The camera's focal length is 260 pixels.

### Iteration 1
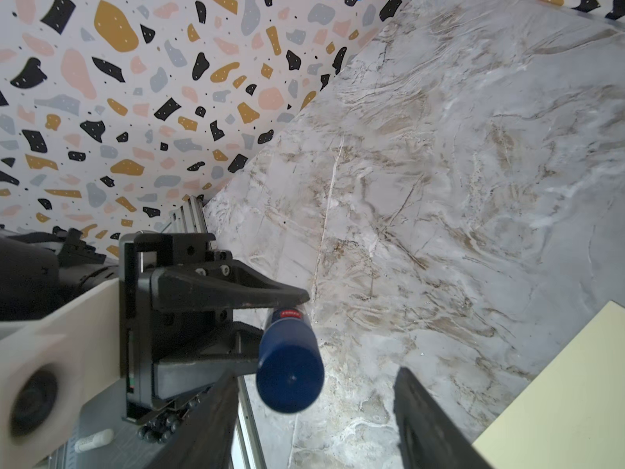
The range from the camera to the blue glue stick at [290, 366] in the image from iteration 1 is 0.102 m.
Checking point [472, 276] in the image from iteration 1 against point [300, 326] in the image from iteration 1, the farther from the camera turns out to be point [472, 276] in the image from iteration 1.

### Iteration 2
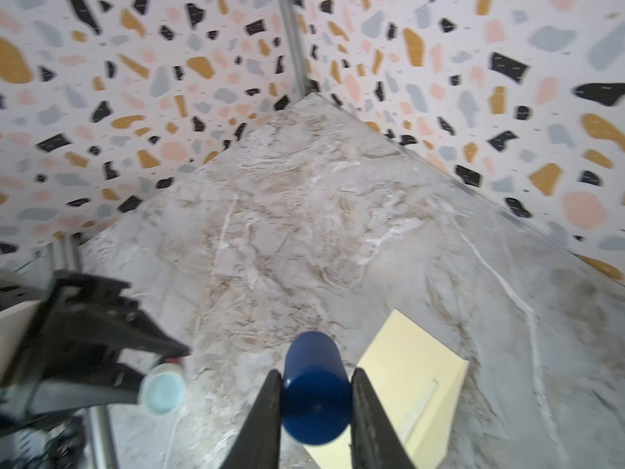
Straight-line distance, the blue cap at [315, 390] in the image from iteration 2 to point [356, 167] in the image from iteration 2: 0.545 m.
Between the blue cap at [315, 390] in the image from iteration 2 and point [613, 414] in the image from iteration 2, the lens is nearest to the blue cap at [315, 390] in the image from iteration 2.

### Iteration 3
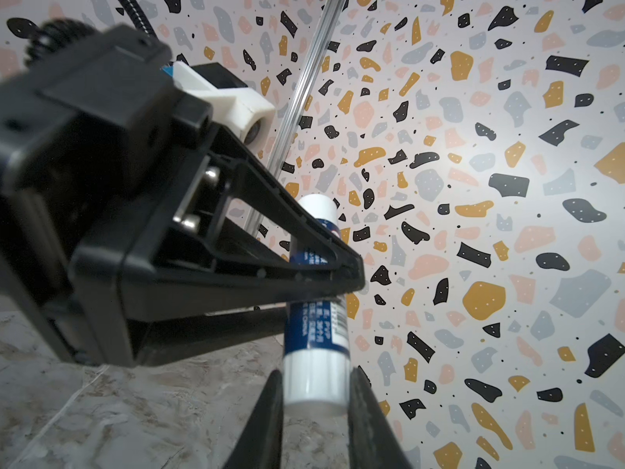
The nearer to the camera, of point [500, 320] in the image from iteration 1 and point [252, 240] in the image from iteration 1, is point [500, 320] in the image from iteration 1.
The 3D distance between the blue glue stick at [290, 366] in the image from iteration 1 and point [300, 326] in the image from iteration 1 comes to 0.017 m.
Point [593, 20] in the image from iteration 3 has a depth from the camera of 0.405 m.
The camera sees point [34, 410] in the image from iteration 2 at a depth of 0.172 m.
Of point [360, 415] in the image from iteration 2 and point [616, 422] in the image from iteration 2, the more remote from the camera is point [616, 422] in the image from iteration 2.
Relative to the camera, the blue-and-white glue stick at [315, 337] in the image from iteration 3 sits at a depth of 0.092 m.
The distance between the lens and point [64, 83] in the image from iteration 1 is 0.470 m.
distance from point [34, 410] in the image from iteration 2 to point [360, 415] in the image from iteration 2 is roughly 0.223 m
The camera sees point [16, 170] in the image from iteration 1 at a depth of 0.521 m.
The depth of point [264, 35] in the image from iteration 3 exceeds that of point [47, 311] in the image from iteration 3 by 0.549 m.
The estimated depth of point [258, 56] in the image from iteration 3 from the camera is 0.629 m.
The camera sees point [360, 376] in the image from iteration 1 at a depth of 0.348 m.
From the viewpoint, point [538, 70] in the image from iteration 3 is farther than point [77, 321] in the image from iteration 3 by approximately 0.366 m.
